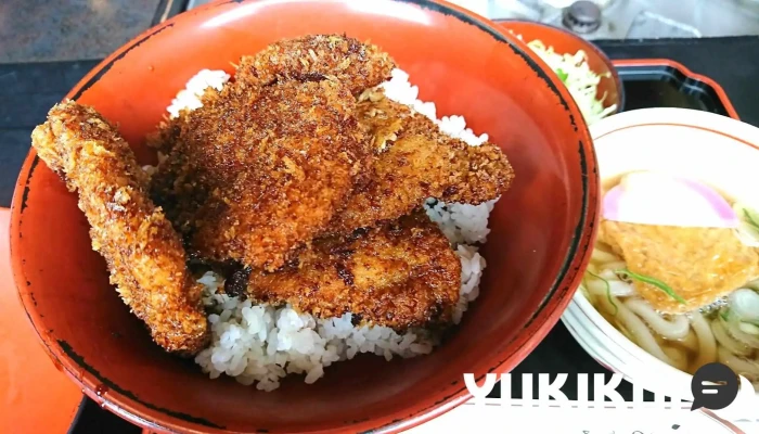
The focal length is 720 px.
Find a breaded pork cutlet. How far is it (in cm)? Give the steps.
Location: (125, 225)
Opposite edges: (58, 105), (196, 350)
Apparent span = √((196 − 58)² + (350 − 105)²) = 281 px
Physical span ≈ 10.4 cm
Distance from the camera = focal length × physical span / apparent span = 720 × 10.4 / 281 = 26.6 cm
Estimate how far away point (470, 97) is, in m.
0.34
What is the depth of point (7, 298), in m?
0.36
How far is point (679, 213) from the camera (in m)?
0.34
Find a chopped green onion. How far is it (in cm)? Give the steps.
Location: (654, 283)
Opposite edges: (617, 270), (685, 302)
Apparent span = √((685 − 617)² + (302 − 270)²) = 75 px
Physical span ≈ 3.4 cm
Distance from the camera = focal length × physical span / apparent span = 720 × 3.4 / 75 = 32.6 cm
